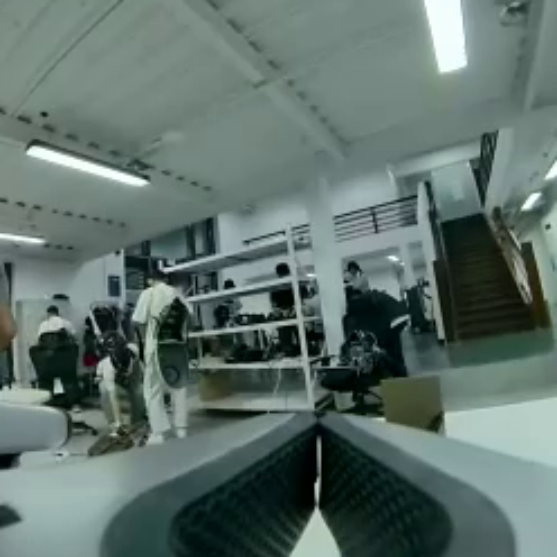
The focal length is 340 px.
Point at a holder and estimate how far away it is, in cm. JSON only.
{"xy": [407, 403], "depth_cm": 42.6}
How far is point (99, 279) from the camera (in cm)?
508.0
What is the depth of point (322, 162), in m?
3.846
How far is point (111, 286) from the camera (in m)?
5.119
